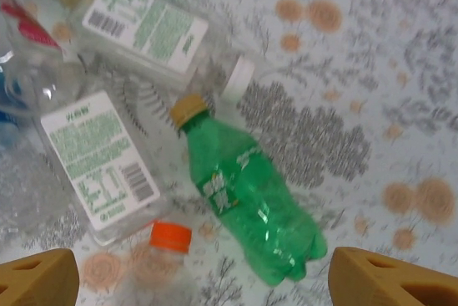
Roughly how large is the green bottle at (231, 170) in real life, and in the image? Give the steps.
Physical span ~ 15.9 cm
Endpoints: (182, 99), (304, 276)
Span in the image = sqrt((304 - 182)**2 + (276 - 99)**2) = 215 px
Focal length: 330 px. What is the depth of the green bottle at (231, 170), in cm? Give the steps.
Distance from the camera = focal length * physical span / span in the image = 330 * 15.9 / 215 = 24.4 cm
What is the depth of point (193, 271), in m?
0.27
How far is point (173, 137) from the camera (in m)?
0.29
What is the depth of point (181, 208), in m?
0.28
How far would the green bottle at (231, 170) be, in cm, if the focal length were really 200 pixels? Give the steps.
Distance from the camera = focal length * physical span / span in the image = 200 * 15.9 / 215 = 14.8 cm
